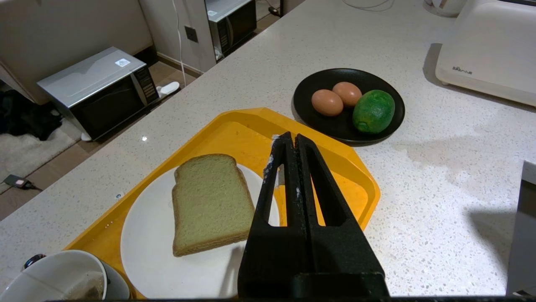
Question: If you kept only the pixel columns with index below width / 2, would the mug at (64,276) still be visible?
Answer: yes

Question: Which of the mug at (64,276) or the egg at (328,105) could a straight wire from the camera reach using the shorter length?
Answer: the mug

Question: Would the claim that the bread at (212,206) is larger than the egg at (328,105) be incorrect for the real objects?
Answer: no

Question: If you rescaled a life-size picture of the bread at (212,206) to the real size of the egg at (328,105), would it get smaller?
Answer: yes

